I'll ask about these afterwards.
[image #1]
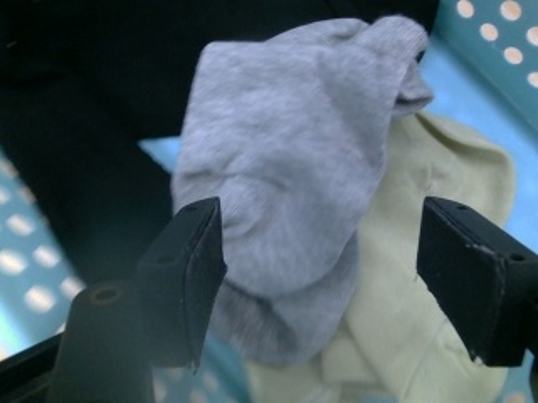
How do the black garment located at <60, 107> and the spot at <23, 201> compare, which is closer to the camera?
the spot at <23, 201>
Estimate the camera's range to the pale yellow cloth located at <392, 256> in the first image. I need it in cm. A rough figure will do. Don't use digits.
sixteen centimetres
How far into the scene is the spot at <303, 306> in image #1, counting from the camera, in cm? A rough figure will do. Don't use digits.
fifteen centimetres
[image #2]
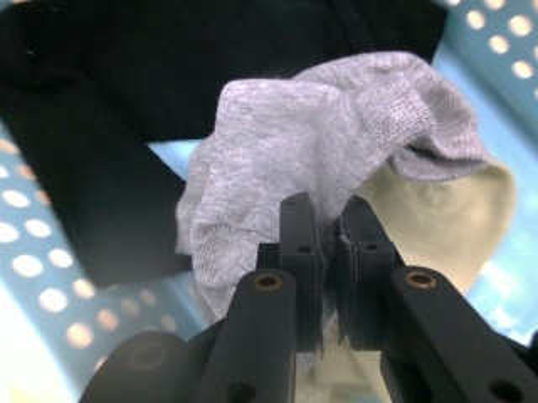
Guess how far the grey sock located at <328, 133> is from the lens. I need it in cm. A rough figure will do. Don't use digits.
ten centimetres
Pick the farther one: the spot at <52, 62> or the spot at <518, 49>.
the spot at <52, 62>
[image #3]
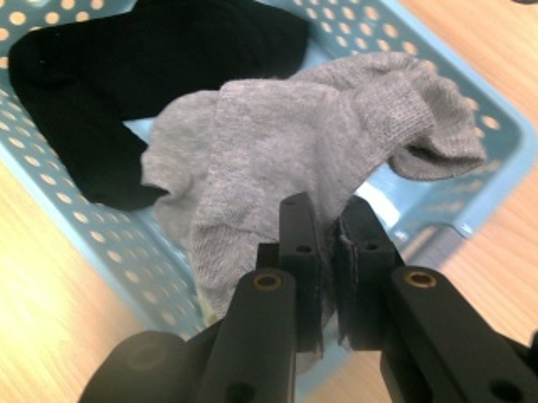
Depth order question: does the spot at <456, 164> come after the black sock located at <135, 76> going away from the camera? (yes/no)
no
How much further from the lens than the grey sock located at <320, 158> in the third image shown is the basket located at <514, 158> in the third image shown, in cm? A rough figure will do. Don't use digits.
six centimetres
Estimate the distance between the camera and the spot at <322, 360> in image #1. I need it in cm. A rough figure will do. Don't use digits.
fifteen centimetres
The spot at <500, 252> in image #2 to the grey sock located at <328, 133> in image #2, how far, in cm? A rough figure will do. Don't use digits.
twelve centimetres
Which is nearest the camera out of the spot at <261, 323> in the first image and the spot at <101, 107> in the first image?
the spot at <261, 323> in the first image
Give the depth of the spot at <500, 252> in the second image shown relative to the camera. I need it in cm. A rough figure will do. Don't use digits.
seventeen centimetres
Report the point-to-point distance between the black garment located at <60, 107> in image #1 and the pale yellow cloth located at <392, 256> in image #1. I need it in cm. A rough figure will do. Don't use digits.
seventeen centimetres
